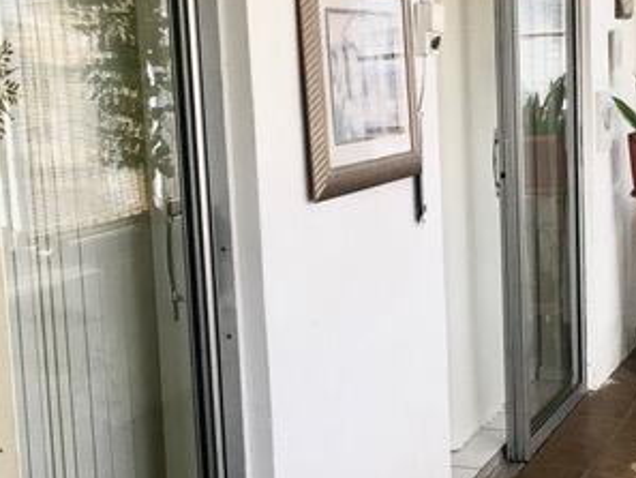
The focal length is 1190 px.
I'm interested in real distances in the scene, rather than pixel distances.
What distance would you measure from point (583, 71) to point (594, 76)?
86 mm

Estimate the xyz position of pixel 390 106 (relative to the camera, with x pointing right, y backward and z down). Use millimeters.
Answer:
(174, -2836, -318)

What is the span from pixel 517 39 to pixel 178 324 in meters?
2.17

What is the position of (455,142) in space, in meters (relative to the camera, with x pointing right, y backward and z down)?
(0.46, -3.96, -0.32)

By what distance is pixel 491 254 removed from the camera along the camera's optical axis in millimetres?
4116

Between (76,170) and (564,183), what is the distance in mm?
3098

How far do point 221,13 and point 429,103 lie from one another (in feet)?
3.51

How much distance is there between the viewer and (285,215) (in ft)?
7.82

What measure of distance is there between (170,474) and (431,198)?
121 centimetres

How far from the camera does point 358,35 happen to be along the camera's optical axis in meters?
2.66

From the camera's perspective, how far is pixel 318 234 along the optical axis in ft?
8.29

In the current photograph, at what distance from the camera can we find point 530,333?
14.2 feet

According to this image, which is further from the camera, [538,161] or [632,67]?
[632,67]

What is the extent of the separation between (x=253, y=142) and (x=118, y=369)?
0.49 meters

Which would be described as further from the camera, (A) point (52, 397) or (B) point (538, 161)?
(B) point (538, 161)

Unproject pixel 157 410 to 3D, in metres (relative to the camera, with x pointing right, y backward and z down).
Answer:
(-0.29, -2.23, 0.31)

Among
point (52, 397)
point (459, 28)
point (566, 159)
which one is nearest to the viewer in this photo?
point (52, 397)

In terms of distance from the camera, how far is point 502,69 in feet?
13.1

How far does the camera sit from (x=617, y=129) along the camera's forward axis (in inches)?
207

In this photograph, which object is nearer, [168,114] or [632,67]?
[168,114]

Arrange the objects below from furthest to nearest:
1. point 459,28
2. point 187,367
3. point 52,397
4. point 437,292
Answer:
point 459,28
point 437,292
point 187,367
point 52,397

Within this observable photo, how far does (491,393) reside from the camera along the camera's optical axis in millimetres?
4302

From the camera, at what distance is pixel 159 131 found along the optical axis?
219 cm
